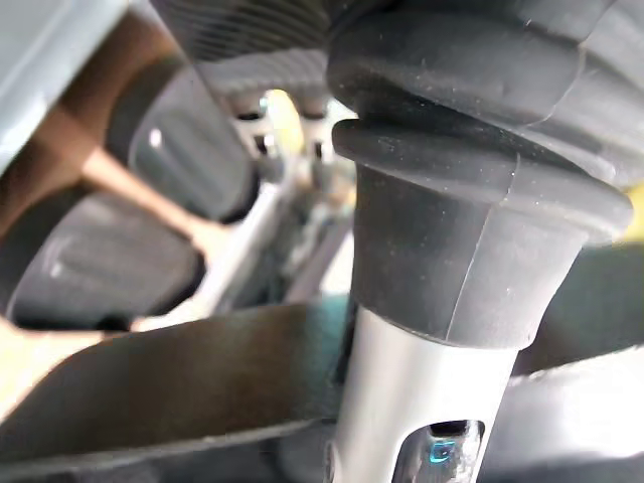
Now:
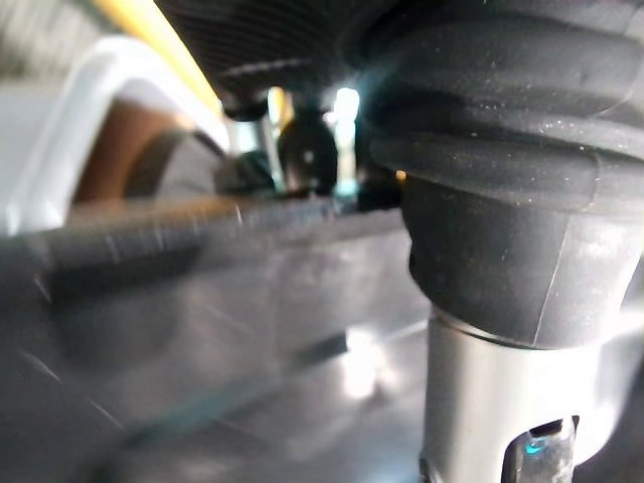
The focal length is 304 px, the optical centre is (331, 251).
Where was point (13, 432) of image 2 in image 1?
out of view
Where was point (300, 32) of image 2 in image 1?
on the gripper
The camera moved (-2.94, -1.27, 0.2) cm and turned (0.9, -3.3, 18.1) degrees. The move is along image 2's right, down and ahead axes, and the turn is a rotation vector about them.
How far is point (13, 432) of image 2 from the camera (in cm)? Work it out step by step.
In image 1: out of view, so can't triangulate
Estimated depth: about 10.6 cm
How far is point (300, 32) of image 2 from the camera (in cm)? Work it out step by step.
In image 1: it moves with the camera, so can't triangulate
Estimated depth: about 7.3 cm
